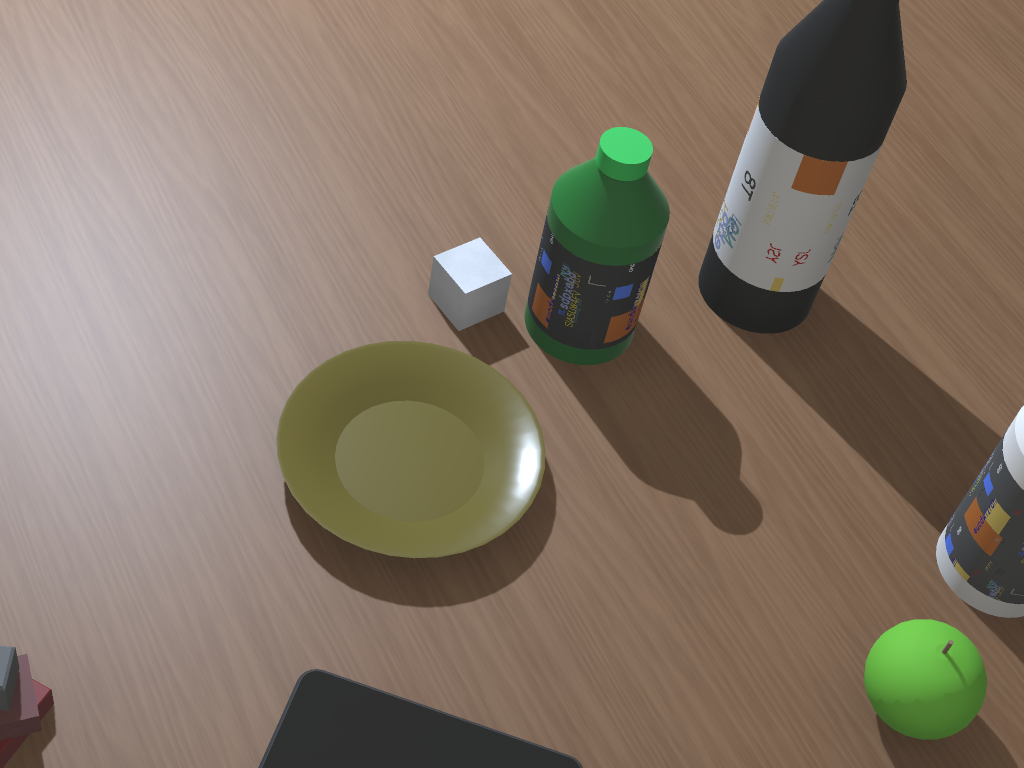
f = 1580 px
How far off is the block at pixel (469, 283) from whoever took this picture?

roughly 953 millimeters

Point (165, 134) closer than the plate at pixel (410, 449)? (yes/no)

no

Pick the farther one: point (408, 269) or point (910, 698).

point (408, 269)

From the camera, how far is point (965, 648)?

roughly 814 millimeters

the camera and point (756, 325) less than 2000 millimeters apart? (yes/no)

yes

